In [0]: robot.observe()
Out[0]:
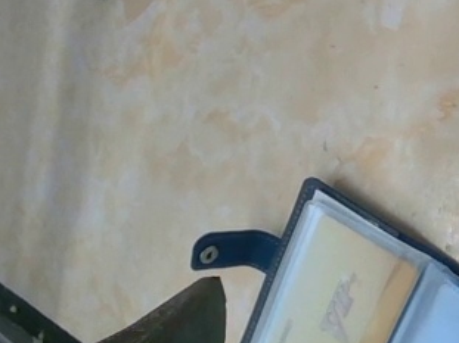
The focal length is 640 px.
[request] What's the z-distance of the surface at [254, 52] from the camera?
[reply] 0.361 meters
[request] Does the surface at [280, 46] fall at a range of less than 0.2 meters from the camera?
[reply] no
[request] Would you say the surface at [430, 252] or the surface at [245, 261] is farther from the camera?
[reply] the surface at [245, 261]
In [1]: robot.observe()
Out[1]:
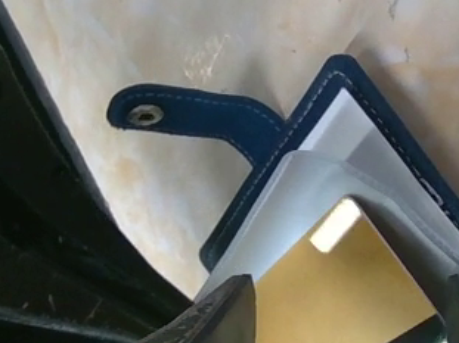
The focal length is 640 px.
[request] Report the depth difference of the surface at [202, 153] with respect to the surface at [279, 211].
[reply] 0.062 meters
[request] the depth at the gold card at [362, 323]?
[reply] 0.160 meters
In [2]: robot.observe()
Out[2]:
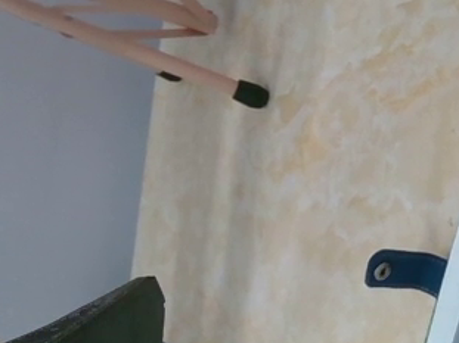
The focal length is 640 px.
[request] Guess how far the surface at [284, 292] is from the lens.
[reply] 0.476 meters
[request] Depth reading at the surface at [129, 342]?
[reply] 0.130 meters
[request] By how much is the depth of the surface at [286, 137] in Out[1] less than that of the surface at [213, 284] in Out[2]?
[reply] 0.413 meters
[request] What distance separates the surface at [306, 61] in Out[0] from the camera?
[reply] 0.331 meters
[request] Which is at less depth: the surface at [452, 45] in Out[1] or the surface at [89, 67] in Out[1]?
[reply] the surface at [452, 45] in Out[1]
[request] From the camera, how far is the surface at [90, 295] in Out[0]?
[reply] 0.474 meters
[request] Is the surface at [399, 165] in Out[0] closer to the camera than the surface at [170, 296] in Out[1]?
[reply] no
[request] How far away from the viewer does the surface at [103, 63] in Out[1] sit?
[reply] 0.276 meters
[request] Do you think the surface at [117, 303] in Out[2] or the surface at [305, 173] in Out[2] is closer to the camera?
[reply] the surface at [117, 303] in Out[2]
